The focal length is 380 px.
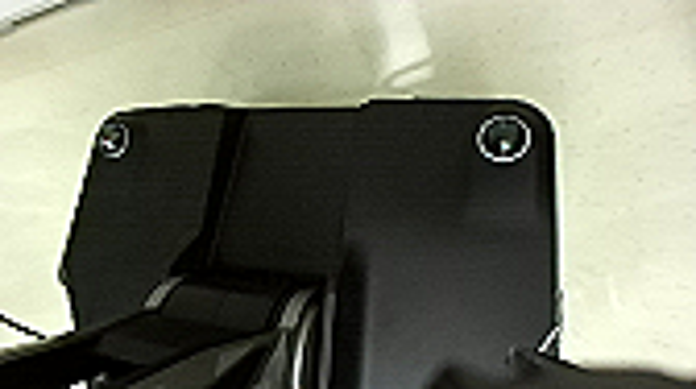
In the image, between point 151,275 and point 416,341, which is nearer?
point 416,341

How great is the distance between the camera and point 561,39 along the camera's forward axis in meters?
0.685

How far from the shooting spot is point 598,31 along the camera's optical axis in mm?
671

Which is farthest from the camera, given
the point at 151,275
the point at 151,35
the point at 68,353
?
the point at 151,35

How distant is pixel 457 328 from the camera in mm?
385

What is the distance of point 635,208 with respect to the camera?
2.016 feet

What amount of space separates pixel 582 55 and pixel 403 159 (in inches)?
18.83

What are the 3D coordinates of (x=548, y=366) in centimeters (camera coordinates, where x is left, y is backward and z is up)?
(-8.0, -14.8, -6.9)

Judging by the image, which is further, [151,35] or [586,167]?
[151,35]

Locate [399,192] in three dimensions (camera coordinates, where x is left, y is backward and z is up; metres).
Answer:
(-0.060, -0.427, 0.002)

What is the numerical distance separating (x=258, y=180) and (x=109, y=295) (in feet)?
0.831

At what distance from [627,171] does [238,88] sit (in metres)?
0.775

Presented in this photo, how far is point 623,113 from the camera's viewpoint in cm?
64.3

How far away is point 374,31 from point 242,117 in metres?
0.387

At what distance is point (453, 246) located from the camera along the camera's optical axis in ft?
1.325

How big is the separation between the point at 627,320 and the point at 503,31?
1.802 ft

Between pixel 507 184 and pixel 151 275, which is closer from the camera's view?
pixel 507 184

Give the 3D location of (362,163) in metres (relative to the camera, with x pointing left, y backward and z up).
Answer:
(-0.019, -0.445, 0.037)

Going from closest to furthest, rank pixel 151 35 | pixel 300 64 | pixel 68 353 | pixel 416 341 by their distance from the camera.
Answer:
pixel 68 353 → pixel 416 341 → pixel 300 64 → pixel 151 35

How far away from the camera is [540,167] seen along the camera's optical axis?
39.9cm

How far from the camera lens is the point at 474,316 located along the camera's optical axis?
386 mm

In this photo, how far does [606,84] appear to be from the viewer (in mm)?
656

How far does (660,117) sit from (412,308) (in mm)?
571
